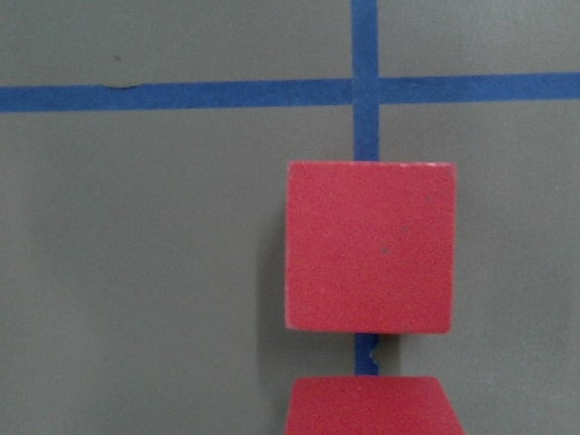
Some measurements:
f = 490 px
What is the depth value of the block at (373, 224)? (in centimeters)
Approximately 14.4 centimeters

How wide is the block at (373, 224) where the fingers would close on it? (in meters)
Approximately 0.049 meters

